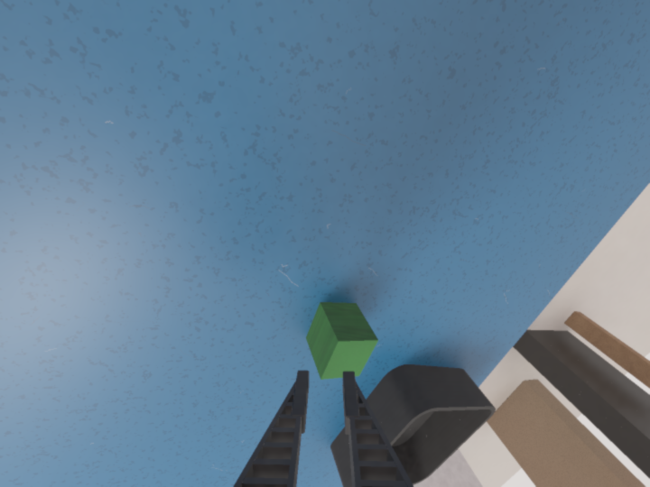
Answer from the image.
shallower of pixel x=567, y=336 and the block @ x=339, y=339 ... The block @ x=339, y=339
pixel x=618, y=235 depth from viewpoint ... 172.9 cm
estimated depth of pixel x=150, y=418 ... 18.2 cm
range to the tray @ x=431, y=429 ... 30.4 cm
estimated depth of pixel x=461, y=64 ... 13.1 cm
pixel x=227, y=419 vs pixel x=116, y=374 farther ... Pixel x=227, y=419
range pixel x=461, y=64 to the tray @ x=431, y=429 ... 31.7 cm
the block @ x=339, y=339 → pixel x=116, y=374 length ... 11.6 cm
